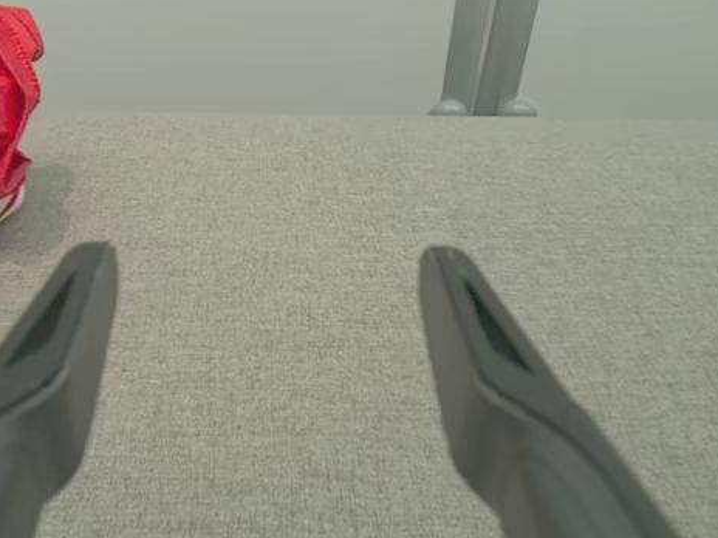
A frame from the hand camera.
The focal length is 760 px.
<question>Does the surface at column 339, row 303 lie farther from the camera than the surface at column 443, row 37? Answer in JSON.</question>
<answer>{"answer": false}</answer>
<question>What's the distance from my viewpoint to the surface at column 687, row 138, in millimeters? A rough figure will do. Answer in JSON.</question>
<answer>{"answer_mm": 454}</answer>
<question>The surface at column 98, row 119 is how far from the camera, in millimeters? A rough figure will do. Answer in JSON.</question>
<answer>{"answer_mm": 425}</answer>
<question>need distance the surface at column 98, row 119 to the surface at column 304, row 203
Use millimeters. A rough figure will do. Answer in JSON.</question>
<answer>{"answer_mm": 158}</answer>
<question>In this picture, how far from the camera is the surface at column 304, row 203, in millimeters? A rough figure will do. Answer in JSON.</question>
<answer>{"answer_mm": 352}</answer>
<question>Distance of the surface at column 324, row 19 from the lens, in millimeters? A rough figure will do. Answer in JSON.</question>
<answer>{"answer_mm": 696}</answer>
